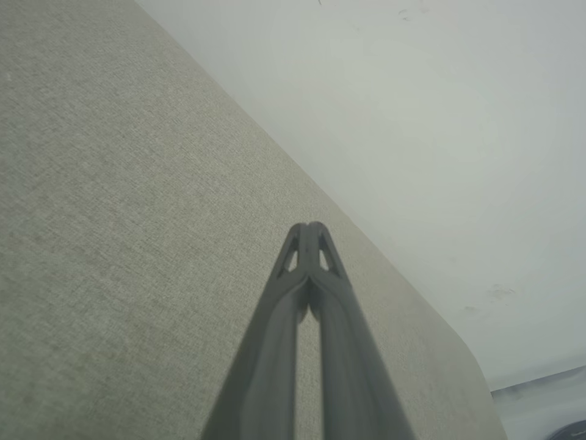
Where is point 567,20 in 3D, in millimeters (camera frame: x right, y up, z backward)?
(459, 335, -431)

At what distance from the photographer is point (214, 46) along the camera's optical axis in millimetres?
536

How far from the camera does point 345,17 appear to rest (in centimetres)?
48.1

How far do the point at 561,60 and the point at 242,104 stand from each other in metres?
0.59

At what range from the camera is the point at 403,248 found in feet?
2.41

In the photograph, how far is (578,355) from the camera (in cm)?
86.0

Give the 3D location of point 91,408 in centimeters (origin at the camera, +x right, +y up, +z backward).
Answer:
(-9.0, -8.4, -13.9)

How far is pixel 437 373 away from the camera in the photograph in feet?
1.30

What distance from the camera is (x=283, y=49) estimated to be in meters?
0.52

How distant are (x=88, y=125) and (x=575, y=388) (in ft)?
4.35

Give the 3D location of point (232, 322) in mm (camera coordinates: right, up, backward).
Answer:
(-41, -69, -209)

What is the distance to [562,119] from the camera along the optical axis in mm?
515

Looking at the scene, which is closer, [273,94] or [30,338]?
[30,338]

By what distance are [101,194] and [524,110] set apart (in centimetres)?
67.4

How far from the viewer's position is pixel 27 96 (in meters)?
0.19

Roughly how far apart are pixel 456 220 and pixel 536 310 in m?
0.42

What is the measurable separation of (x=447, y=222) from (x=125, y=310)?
26.87 inches

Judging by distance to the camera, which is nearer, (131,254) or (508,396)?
(131,254)

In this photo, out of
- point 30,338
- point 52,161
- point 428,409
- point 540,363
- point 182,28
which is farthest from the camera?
point 540,363

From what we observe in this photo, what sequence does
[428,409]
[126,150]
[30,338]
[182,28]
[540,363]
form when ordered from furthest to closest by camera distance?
[540,363]
[182,28]
[428,409]
[126,150]
[30,338]

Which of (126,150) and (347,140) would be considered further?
(347,140)

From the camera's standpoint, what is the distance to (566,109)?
1.655 ft

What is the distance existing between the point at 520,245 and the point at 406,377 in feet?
1.86
